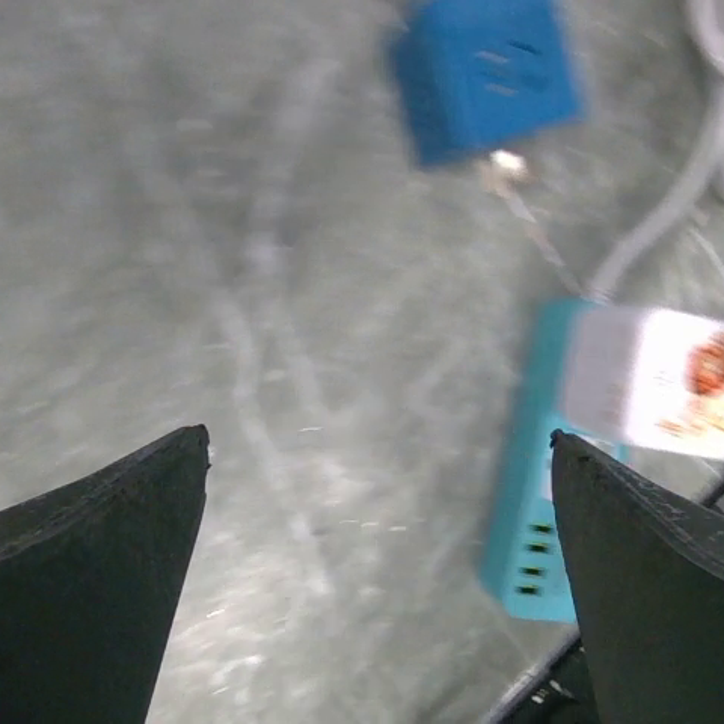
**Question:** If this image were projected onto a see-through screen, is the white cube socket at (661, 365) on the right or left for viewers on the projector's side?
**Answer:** right

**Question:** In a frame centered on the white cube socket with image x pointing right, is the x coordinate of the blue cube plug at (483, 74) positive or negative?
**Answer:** negative

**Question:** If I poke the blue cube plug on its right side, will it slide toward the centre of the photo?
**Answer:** yes

